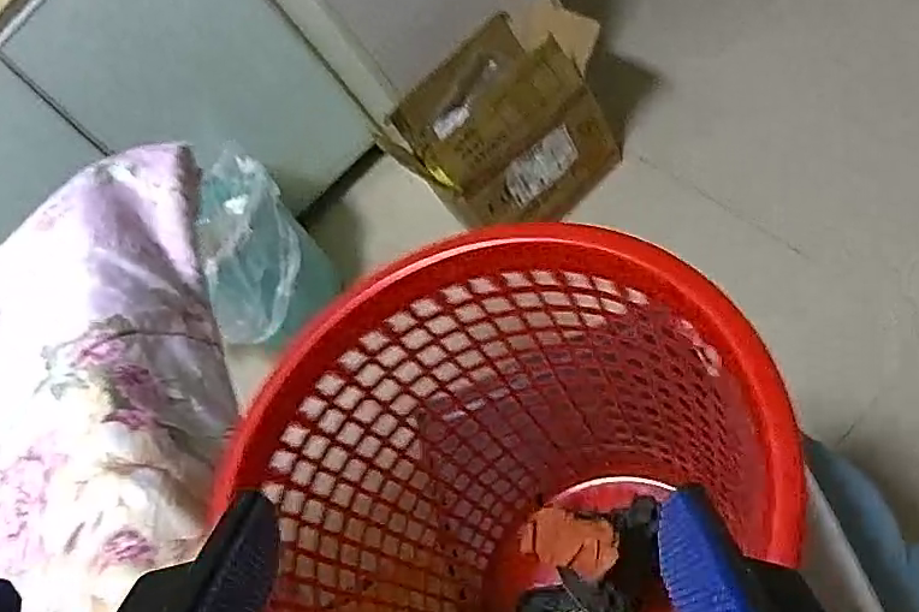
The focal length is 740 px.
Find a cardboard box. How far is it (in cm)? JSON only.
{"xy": [507, 129], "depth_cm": 100.8}
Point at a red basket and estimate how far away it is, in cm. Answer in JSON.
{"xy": [507, 368], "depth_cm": 31.7}
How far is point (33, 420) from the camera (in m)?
0.33
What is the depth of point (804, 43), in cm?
110.3
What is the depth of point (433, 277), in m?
0.28
